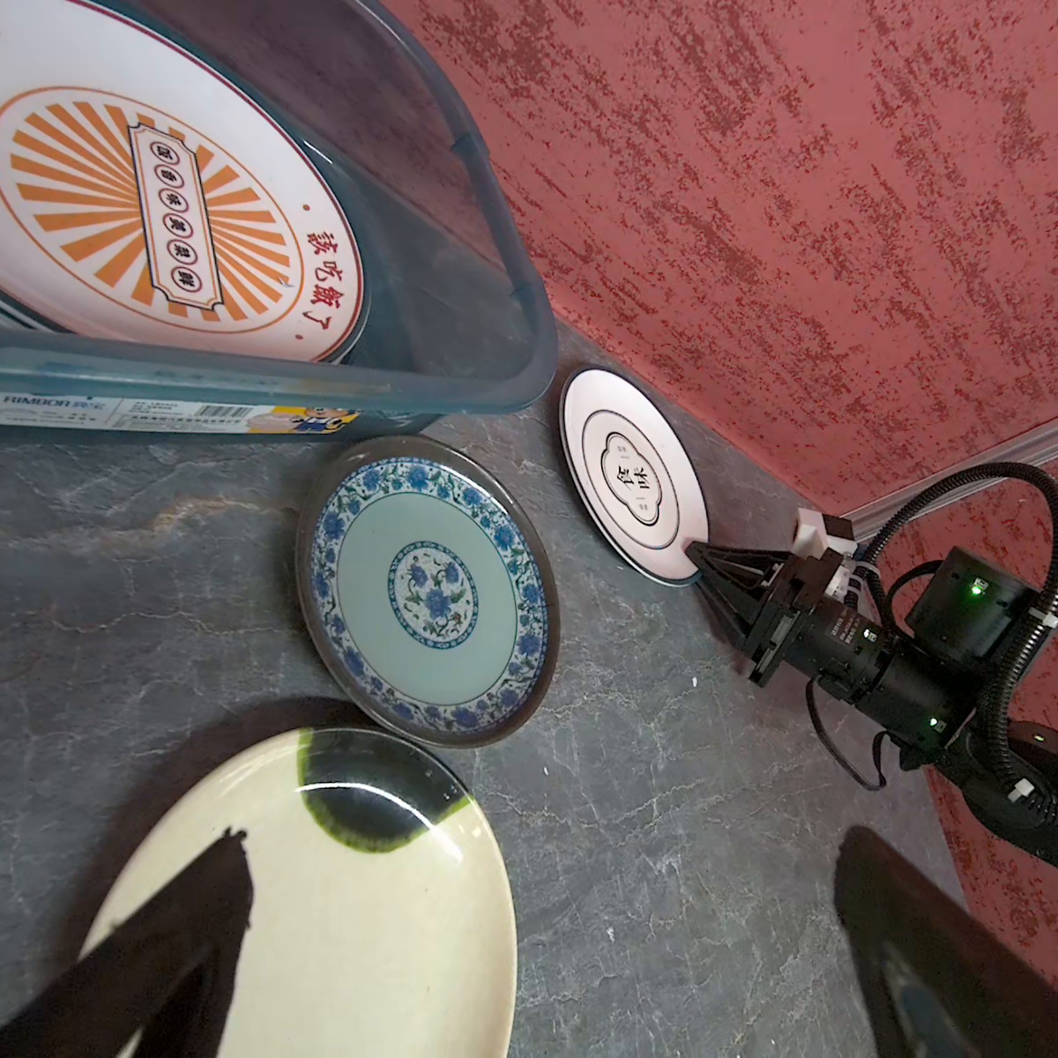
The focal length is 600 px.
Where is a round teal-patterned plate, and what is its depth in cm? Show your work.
Location: (423, 567)
Opposite edges: (339, 460), (516, 727)
Size in pixels = √((516 − 339)² + (727 − 460)²) = 320 px
Actual size ≈ 14.7 cm
Distance from the camera = focal length × actual size / size in pixels = 600 × 14.7 / 320 = 27.6 cm
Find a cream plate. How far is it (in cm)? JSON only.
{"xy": [376, 957], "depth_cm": 22.1}
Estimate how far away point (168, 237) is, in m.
0.244
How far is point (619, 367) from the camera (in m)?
0.562
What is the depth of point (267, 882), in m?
0.204
